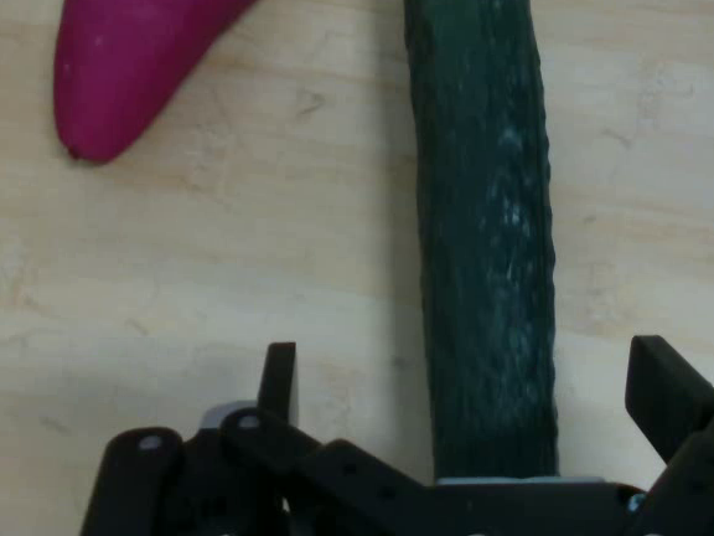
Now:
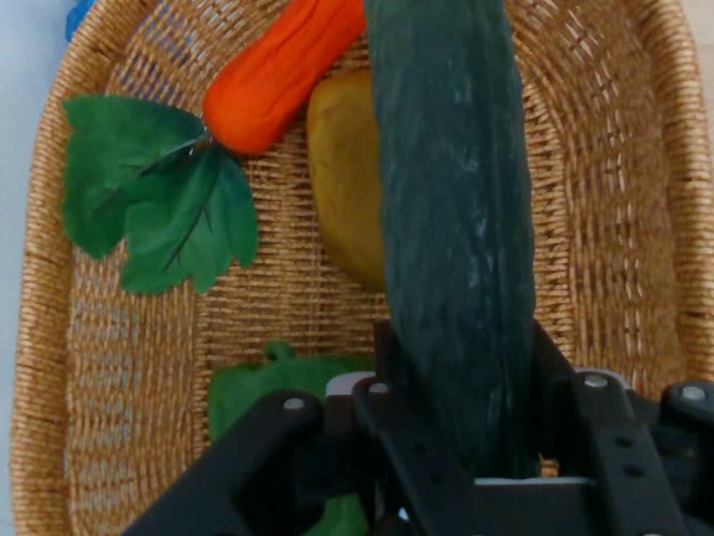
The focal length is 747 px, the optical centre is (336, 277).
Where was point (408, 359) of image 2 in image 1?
moved
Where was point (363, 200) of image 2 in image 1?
out of view
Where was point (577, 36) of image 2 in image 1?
out of view
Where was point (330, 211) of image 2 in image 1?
out of view
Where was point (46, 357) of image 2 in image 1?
out of view
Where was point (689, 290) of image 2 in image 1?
out of view
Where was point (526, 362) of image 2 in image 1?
moved
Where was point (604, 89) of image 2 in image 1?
out of view
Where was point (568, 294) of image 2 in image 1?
out of view
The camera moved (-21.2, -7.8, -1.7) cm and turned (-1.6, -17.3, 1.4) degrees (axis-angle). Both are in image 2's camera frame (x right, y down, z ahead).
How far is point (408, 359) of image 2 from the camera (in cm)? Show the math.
In image 1: it moved, so can't triangulate
Depth by eye ≈ 16.1 cm
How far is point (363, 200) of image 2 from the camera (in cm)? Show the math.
In image 1: out of view, so can't triangulate
Depth by eye ≈ 30.2 cm
